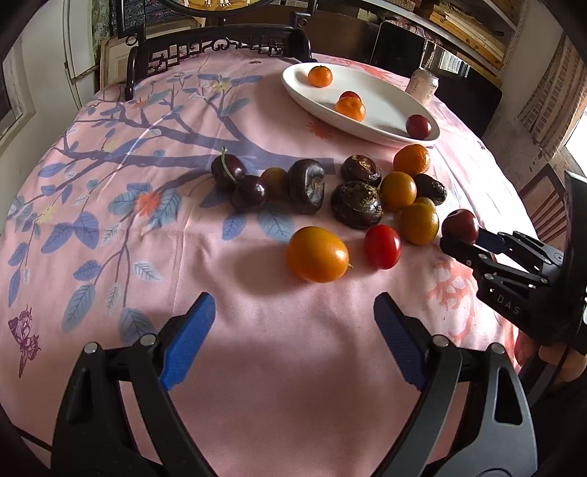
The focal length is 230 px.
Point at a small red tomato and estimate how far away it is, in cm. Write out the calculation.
Pixel: (382, 240)
Edges: (382, 224), (382, 269)
Apparent span = 269 - 224 = 45 px
Real span ~ 3.2 cm
Depth = focal length * real span / apparent span = 230 * 3.2 / 45 = 16.4 cm
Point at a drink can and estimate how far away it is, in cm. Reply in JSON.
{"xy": [422, 85], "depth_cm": 35.7}
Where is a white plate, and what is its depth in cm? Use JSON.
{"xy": [390, 106], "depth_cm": 33.2}
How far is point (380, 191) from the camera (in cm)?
19.3
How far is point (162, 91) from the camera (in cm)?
27.0
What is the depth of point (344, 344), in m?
0.13
